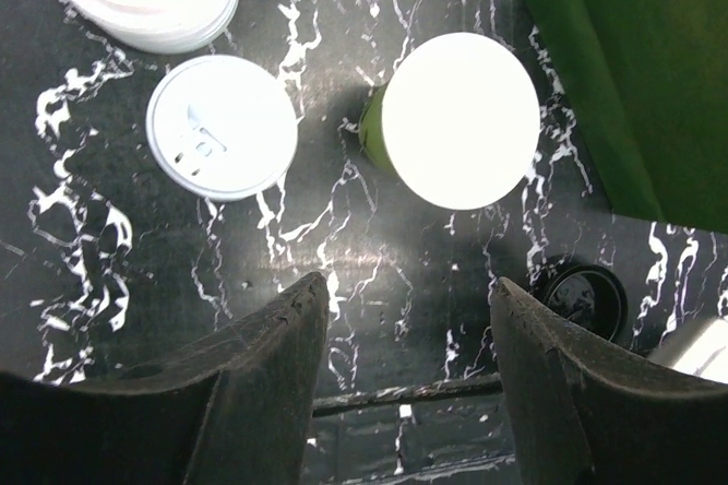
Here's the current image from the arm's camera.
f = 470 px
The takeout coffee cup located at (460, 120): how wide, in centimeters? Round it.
approx. 9 cm
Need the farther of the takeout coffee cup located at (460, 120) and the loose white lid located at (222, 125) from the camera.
the loose white lid
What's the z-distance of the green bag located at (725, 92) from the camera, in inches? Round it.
approx. 10 in
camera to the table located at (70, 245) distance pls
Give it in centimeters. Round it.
approx. 28 cm
